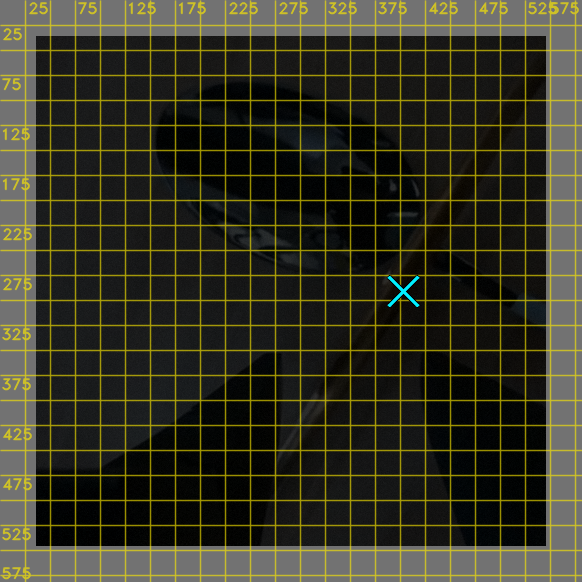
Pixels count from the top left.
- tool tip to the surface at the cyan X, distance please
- Distance is 2.3 centimetres.
